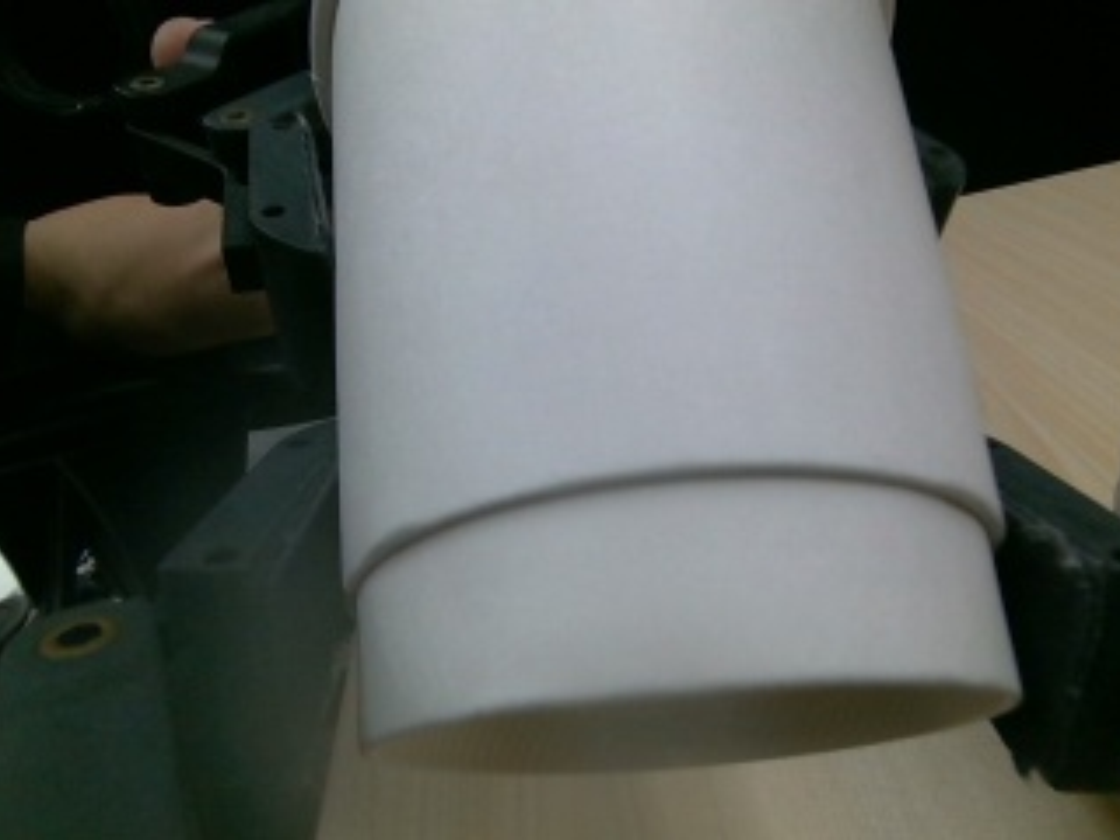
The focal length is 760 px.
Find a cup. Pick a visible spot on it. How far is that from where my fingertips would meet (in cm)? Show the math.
Where the fingertips would meet: at (622, 463), depth ≈ 11.2 cm
Cup: at (645, 351), depth ≈ 5.8 cm
Ahead = object depth - fingertip depth = 5.8 - 11.2 = -5.4 cm
Right of the fingertips ≈ -0.2 cm
Down from the fingertips ≈ -1.2 cm
Distance = sqrt(ahead^2 + right^2 + down^2) = sqrt((-5.4)^2 + (-0.2)^2 + (-1.2)^2) = 5.5 cm
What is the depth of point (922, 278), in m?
0.070
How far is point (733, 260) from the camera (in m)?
0.060
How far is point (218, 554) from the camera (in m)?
0.067
